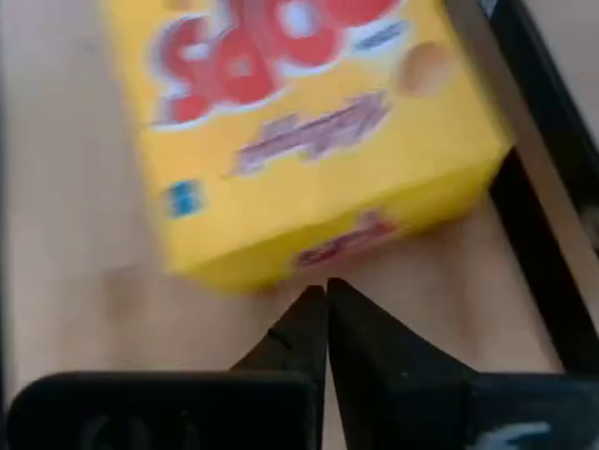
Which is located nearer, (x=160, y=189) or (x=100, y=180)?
(x=160, y=189)

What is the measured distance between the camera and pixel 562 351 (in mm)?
105

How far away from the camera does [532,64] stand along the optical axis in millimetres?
120

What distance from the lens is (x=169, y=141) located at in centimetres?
9.1

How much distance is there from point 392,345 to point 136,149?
108 millimetres

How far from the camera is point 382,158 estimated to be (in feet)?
0.28

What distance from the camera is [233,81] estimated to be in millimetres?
92

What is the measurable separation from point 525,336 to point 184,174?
0.314 feet

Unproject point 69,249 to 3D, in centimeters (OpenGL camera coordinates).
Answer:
(-7.7, -0.8, -13.3)

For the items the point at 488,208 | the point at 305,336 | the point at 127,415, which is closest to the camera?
the point at 127,415

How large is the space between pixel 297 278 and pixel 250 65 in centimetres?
6.0

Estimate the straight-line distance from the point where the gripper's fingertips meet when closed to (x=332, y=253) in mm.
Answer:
11

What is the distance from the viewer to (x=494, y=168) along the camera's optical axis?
0.297 ft

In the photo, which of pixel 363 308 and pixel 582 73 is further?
pixel 582 73

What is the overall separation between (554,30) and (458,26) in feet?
0.09

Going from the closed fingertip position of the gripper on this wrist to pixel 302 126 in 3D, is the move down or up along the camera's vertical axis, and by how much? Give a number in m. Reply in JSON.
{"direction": "up", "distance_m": 0.040}

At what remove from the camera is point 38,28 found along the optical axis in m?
0.15

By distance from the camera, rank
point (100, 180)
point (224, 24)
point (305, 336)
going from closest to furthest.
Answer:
point (305, 336)
point (224, 24)
point (100, 180)

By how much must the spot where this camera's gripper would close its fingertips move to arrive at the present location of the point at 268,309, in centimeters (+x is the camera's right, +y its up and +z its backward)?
(-1.6, -0.6, -1.0)

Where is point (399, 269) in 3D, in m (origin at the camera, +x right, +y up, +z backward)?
(0.028, -0.013, -0.115)

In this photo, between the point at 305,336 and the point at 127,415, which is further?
the point at 305,336

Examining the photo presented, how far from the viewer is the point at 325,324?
78 mm

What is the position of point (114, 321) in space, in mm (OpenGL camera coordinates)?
(-59, -31, -126)

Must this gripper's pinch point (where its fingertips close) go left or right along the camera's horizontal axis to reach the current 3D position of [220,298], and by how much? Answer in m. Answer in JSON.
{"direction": "left", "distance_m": 0.031}

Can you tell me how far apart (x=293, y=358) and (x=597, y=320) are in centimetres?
8.7

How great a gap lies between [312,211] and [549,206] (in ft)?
0.23

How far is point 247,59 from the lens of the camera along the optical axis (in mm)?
92
